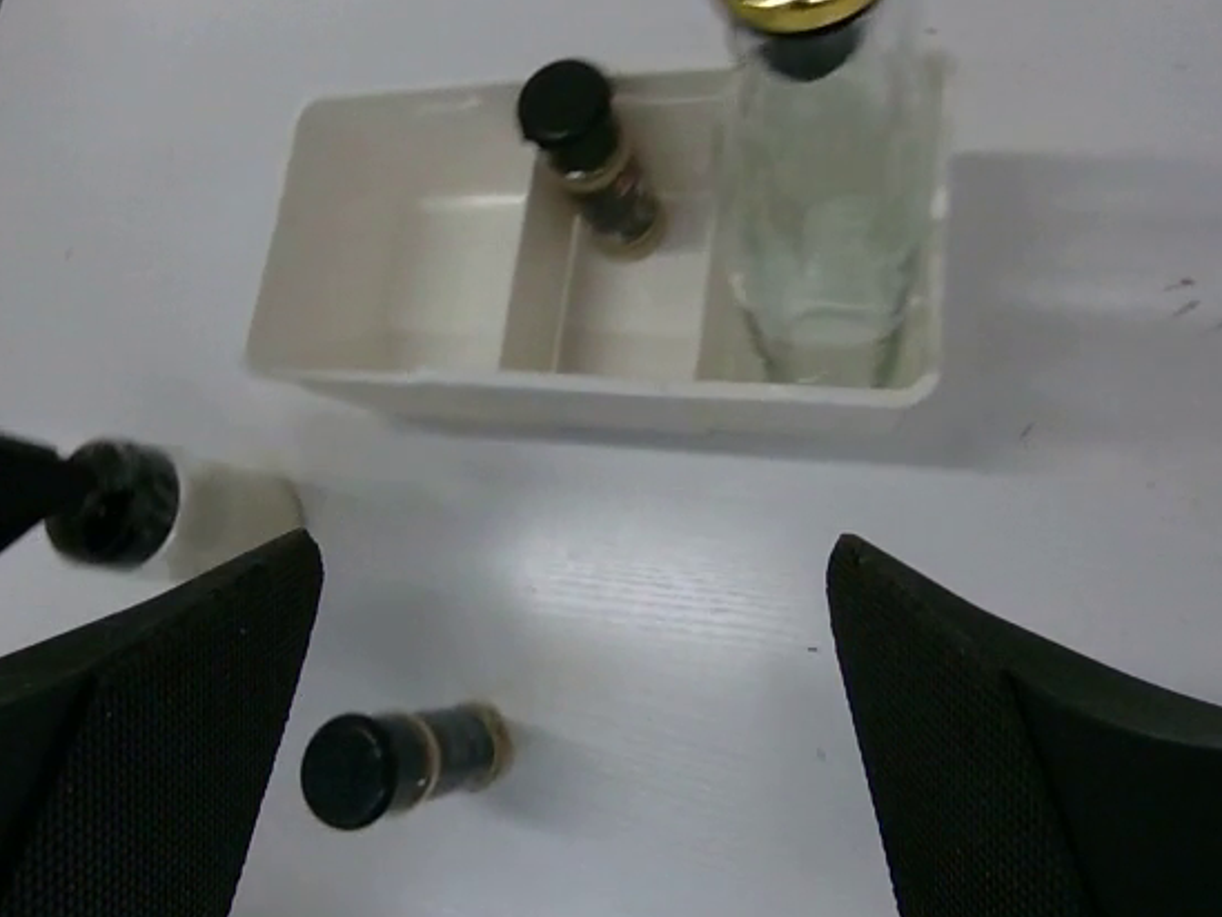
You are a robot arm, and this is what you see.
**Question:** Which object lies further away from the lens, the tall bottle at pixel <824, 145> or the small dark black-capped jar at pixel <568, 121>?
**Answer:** I think the small dark black-capped jar.

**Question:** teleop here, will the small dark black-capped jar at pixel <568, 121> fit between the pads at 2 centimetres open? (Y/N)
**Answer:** N.

